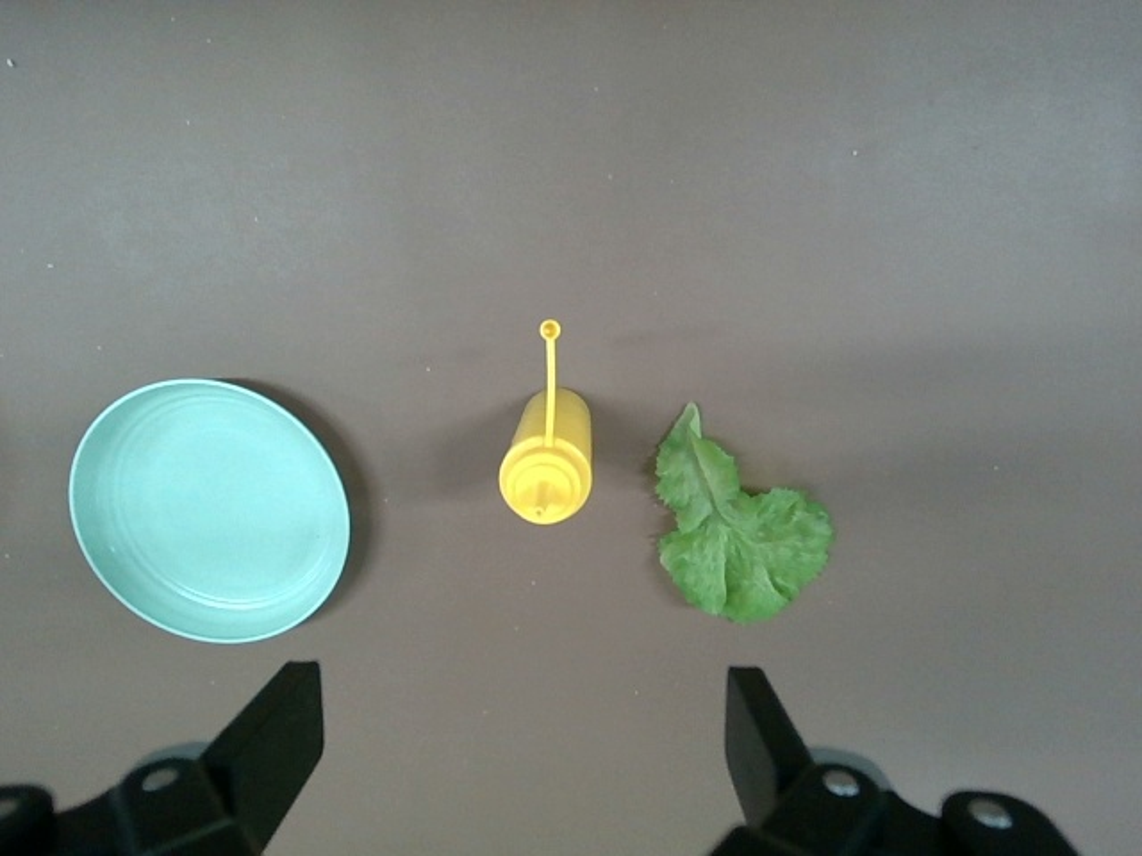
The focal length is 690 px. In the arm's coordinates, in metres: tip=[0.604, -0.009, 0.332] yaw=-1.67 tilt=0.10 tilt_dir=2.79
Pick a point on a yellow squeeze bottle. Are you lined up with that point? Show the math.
Yellow squeeze bottle: pixel (545, 471)
Spot straight below the gripper: (558, 476)
Offset right in the picture ≈ -0.006 m
Offset up in the picture ≈ 0.002 m
Picture right, in the arm's axes = (cos(yaw), sin(yaw)) = (cos(-1.67), sin(-1.67)) = (-0.099, -0.995)
Picture up, in the arm's axes = (-sin(yaw), cos(yaw)) = (0.995, -0.099)
Move = offset right × picture right + offset up × picture up = -0.006 × (-0.099, -0.995) + 0.002 × (0.995, -0.099) = (0.003, 0.006) m
New position = tip + move = (0.604, -0.009) + (0.003, 0.006) = (0.607, -0.003) m
Length of the move = √(0.003² + 0.006²) = 0.007 m
Lined up (within 0.02 m)? 0.007 < 0.02, so yes
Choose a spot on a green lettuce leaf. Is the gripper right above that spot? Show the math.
Green lettuce leaf: pixel (739, 557)
Spot straight below the gripper: (558, 476)
Offset right in the picture ≈ 0.125 m
Offset up in the picture ≈ -0.101 m
Picture right, in the arm's axes = (cos(yaw), sin(yaw)) = (cos(-1.67), sin(-1.67)) = (-0.099, -0.995)
Picture up, in the arm's axes = (-sin(yaw), cos(yaw)) = (0.995, -0.099)
Move = offset right × picture right + offset up × picture up = 0.125 × (-0.099, -0.995) + (-0.101) × (0.995, -0.099) = (-0.113, -0.114) m
New position = tip + move = (0.604, -0.009) + (-0.113, -0.114) = (0.491, -0.123) m
Length of the move = √((-0.113)² + (-0.114)²) = 0.161 m
Lined up (within 0.02 m)? 0.161 ≥ 0.02, so no
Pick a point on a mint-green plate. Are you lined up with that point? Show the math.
Mint-green plate: pixel (211, 509)
Spot straight below the gripper: (558, 476)
Offset right in the picture ≈ -0.261 m
Offset up in the picture ≈ -0.065 m
Picture right, in the arm's axes = (cos(yaw), sin(yaw)) = (cos(-1.67), sin(-1.67)) = (-0.099, -0.995)
Picture up, in the arm's axes = (-sin(yaw), cos(yaw)) = (0.995, -0.099)
Move = offset right × picture right + offset up × picture up = -0.261 × (-0.099, -0.995) + (-0.065) × (0.995, -0.099) = (-0.039, 0.266) m
New position = tip + move = (0.604, -0.009) + (-0.039, 0.266) = (0.565, 0.257) m
Length of the move = √((-0.039)² + 0.266²) = 0.269 m
Lined up (within 0.02 m)? 0.269 ≥ 0.02, so no
